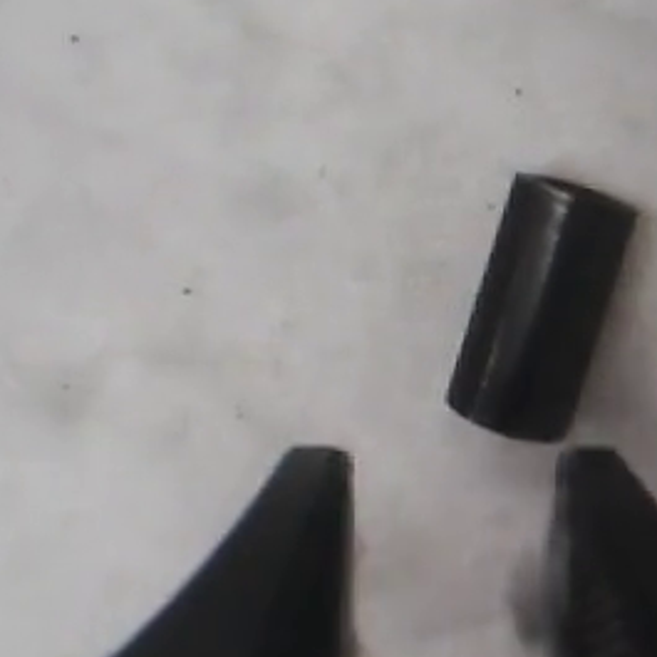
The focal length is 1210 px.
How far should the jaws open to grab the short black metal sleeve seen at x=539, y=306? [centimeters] 1.7 centimetres
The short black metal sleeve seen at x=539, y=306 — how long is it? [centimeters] 3.5 centimetres
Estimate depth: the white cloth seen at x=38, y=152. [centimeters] 18.8 centimetres
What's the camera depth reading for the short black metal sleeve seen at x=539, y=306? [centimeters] 16.3 centimetres
